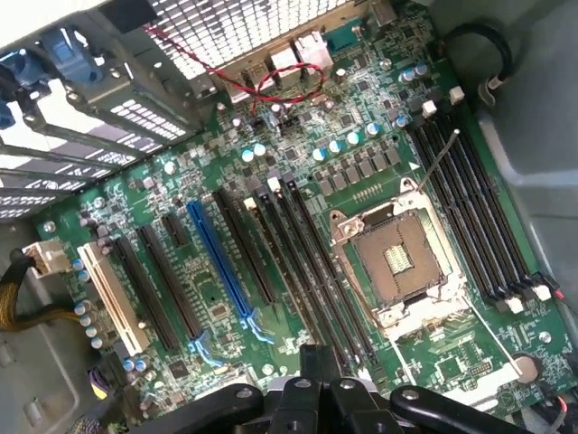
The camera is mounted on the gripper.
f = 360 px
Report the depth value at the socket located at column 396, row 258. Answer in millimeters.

Approx. 257 mm

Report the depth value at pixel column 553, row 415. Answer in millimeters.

Approx. 249 mm

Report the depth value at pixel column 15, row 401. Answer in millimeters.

Approx. 200 mm

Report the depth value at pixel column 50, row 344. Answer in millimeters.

Approx. 238 mm

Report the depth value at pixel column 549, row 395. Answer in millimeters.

Approx. 254 mm

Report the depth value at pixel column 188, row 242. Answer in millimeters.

Approx. 259 mm

